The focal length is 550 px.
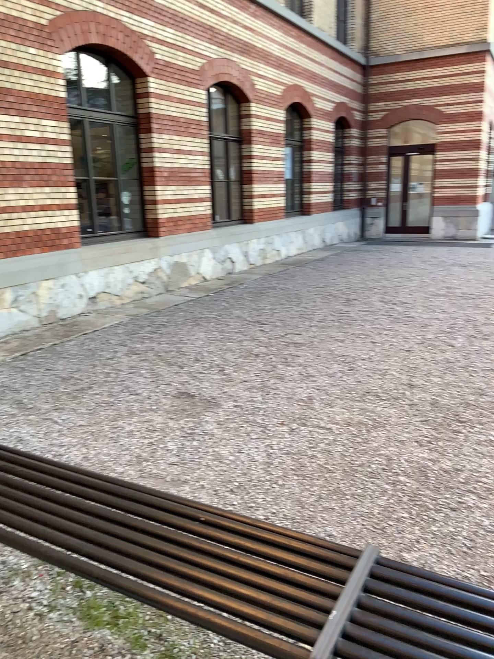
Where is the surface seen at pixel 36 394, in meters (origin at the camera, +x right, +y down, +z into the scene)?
(-1.75, 0.60, 4.54)

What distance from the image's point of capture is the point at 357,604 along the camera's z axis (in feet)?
5.15

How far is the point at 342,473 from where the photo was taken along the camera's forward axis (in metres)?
3.21

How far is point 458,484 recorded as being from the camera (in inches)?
120

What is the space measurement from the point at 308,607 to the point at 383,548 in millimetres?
1113

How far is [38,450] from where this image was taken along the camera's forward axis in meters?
3.56

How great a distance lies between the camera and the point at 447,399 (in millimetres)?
4215

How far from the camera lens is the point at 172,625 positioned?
210 centimetres

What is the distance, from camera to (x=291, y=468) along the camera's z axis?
3295 mm

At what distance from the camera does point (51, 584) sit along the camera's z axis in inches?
92.7

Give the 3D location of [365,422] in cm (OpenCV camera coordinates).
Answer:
(85, 71, 390)

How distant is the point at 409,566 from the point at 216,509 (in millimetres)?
709

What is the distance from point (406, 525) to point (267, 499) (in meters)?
0.73

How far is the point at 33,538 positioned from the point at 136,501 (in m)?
0.38

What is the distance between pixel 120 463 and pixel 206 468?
0.54 m

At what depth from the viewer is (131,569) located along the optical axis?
1701 millimetres

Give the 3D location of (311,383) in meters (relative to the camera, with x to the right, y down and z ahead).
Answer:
(0.56, 0.52, 4.67)
